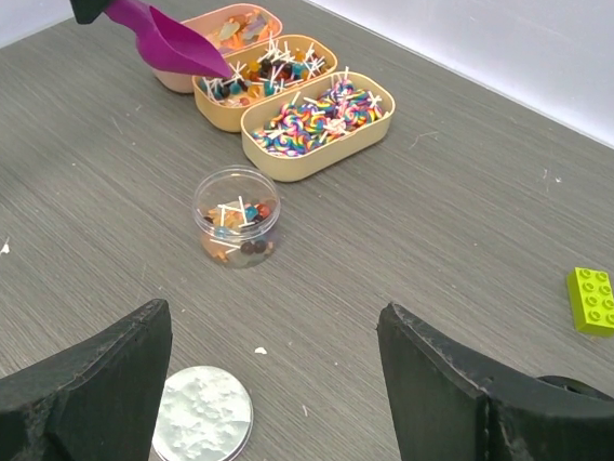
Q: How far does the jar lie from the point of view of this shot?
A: approximately 48.7 centimeters
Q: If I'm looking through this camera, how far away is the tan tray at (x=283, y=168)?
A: approximately 51.1 centimeters
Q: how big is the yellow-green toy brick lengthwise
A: approximately 6.7 centimeters
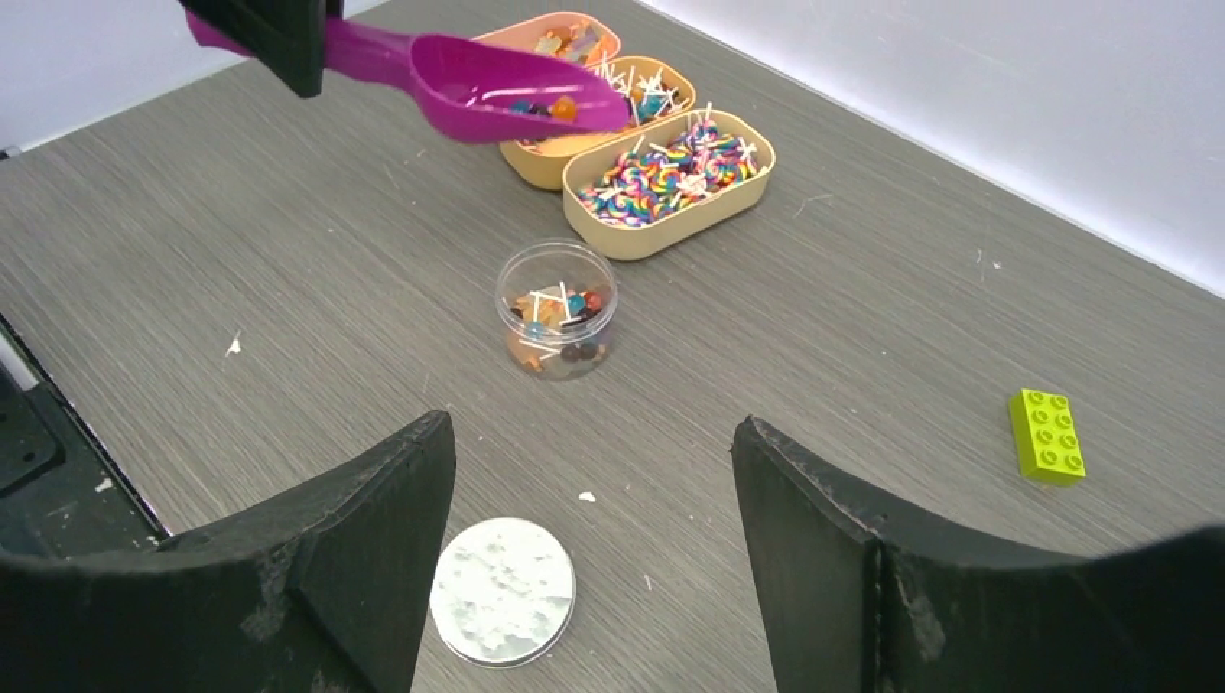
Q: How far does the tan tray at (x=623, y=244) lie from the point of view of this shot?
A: approximately 49.9 centimeters
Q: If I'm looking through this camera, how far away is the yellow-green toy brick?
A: approximately 43.2 centimeters
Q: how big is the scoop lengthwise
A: approximately 15.9 centimeters
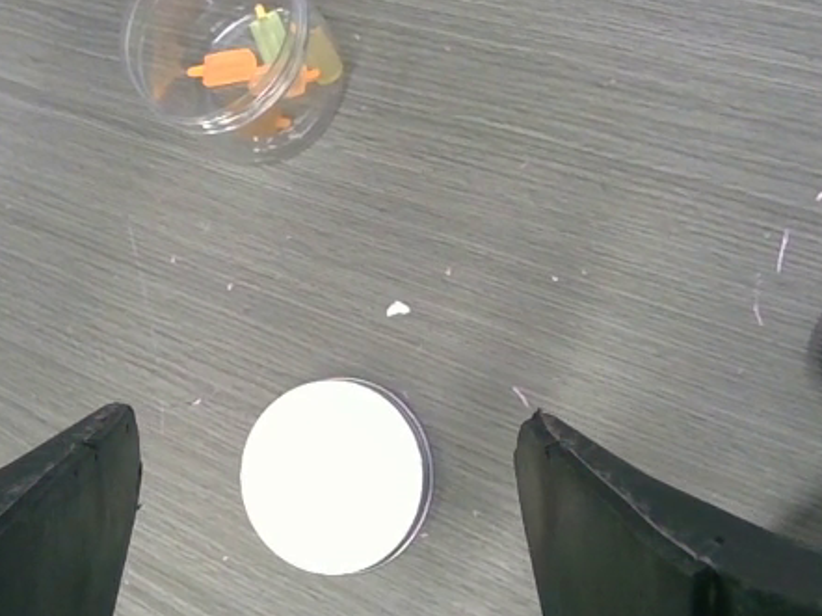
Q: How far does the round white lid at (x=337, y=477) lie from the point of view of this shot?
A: approximately 34.1 centimeters
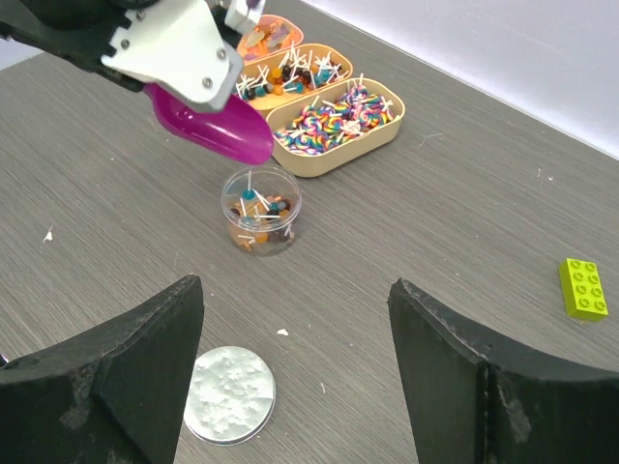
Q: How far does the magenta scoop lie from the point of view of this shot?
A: approximately 38.6 centimeters
